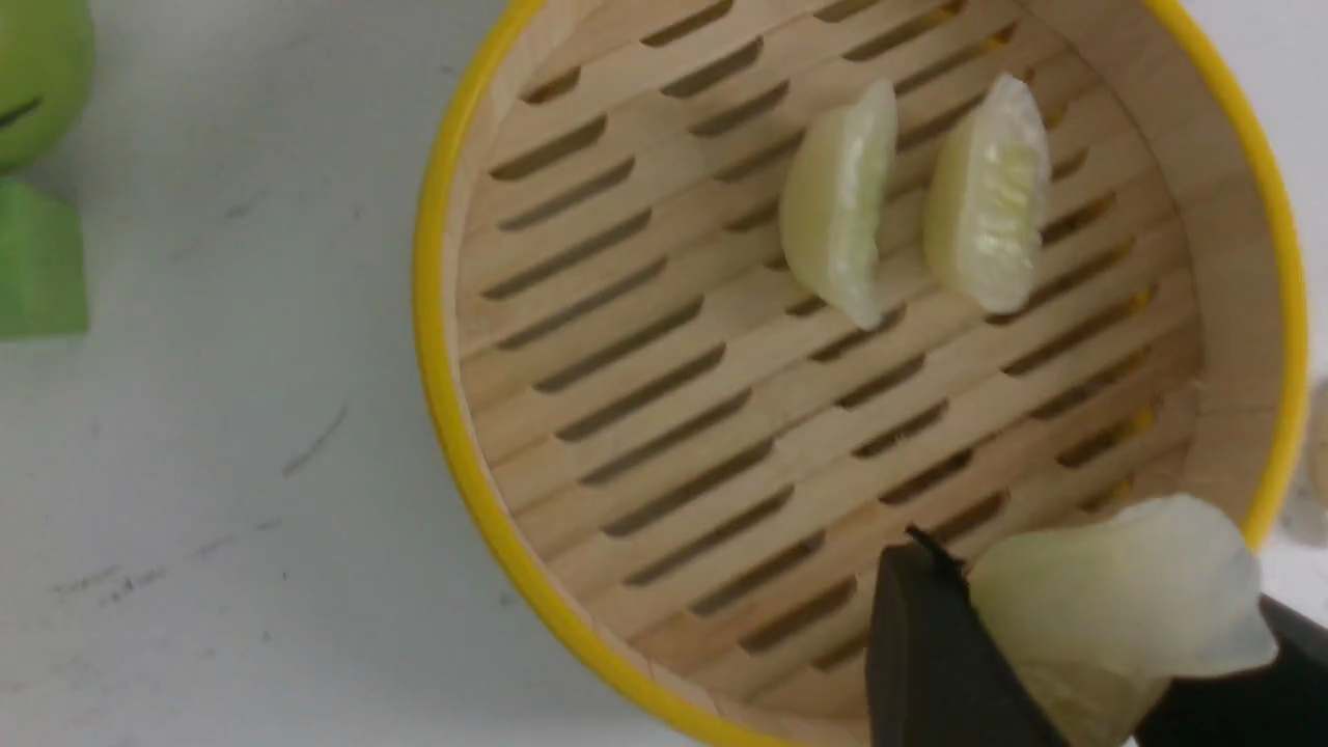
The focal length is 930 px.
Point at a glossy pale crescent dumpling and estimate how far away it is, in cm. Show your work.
Pixel: (832, 203)
Opposite edges: (783, 197), (882, 205)
Size in pixels = √((882 − 783)² + (205 − 197)²) = 99 px
Physical size ≈ 2.7 cm
Depth = focal length × physical size ÷ size in pixels = 930 × 2.7 ÷ 99 = 25.4 cm
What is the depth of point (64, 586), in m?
0.259
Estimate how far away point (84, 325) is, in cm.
26.5
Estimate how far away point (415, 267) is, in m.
0.216
